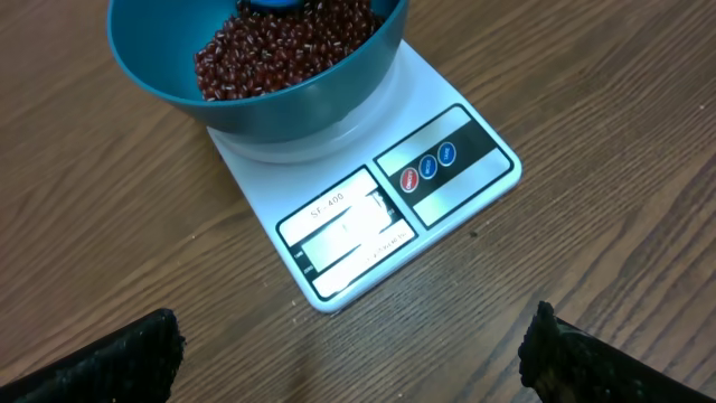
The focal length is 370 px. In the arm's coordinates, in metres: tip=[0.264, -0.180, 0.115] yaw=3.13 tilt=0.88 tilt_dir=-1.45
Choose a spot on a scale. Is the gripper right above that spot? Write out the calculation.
Scale: at (361, 190)
Going straight down, the gripper lands at: (389, 348)
Gap right in the picture ≈ -0.014 m
Gap up in the picture ≈ 0.089 m
Picture right, in the arm's axes = (cos(yaw), sin(yaw)) = (cos(3.13), sin(3.13)) = (-1.000, 0.012)
Picture up, in the arm's axes = (-sin(yaw), cos(yaw)) = (-0.012, -1.000)
Move = gap right × picture right + gap up × picture up = -0.014 × (-1.000, 0.012) + 0.089 × (-0.012, -1.000) = (0.013, -0.089) m
New position = tip + move = (0.264, -0.180) + (0.013, -0.089) = (0.277, -0.269) m
Length of the move = √(0.013² + (-0.089)²) = 0.090 m
Lined up (within 0.02 m)? 0.090 ≥ 0.02, so no
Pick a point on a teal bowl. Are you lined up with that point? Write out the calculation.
Teal bowl: at (160, 29)
Going straight down, the gripper lands at: (389, 348)
Gap right in the picture ≈ -0.132 m
Gap up in the picture ≈ 0.178 m
Picture right, in the arm's axes = (cos(yaw), sin(yaw)) = (cos(3.13), sin(3.13)) = (-1.000, 0.012)
Picture up, in the arm's axes = (-sin(yaw), cos(yaw)) = (-0.012, -1.000)
Move = gap right × picture right + gap up × picture up = -0.132 × (-1.000, 0.012) + 0.178 × (-0.012, -1.000) = (0.130, -0.180) m
New position = tip + move = (0.264, -0.180) + (0.130, -0.180) = (0.394, -0.360) m
Length of the move = √(0.130² + (-0.180)²) = 0.222 m
Lined up (within 0.02 m)? 0.222 ≥ 0.02, so no
